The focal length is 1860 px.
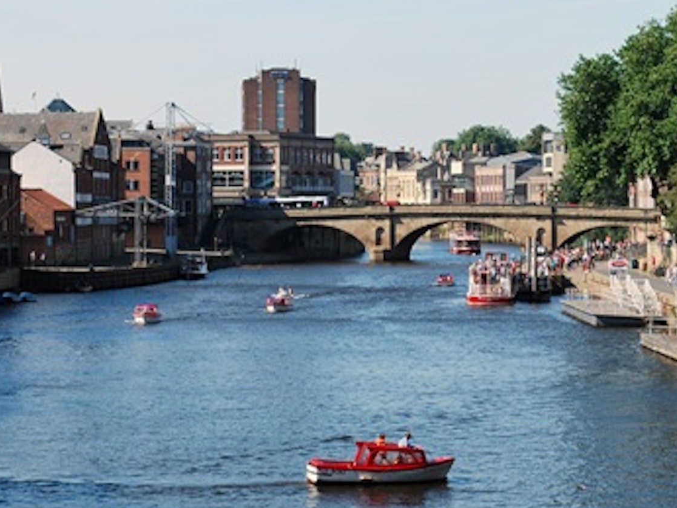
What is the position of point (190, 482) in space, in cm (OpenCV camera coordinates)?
(-455, 704, 5734)

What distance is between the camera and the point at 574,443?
64.1 meters

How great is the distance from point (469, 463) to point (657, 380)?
2123cm

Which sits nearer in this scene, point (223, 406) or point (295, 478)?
point (295, 478)

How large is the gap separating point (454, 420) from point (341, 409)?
5.11 metres

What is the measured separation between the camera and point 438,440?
2549 inches

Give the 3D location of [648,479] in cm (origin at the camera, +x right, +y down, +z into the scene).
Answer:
(964, 699, 5779)

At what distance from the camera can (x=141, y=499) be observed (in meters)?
55.1

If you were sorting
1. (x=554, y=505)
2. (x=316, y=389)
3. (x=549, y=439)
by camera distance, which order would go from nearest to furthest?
(x=554, y=505), (x=549, y=439), (x=316, y=389)

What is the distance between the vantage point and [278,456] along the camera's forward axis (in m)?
61.7

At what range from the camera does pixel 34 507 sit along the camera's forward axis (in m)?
54.1

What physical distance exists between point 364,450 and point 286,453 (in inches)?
202

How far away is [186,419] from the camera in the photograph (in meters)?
69.8

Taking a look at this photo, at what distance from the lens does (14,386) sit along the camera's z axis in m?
79.0

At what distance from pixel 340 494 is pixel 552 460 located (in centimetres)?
861

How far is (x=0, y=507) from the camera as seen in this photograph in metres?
54.1

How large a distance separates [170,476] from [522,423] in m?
15.8

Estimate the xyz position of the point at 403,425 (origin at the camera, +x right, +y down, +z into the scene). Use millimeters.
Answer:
(2362, 6255, 68069)

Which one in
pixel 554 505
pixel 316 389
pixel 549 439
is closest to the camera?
pixel 554 505

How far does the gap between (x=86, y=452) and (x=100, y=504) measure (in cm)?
828

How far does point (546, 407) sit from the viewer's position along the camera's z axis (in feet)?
238

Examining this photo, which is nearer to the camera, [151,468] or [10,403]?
[151,468]
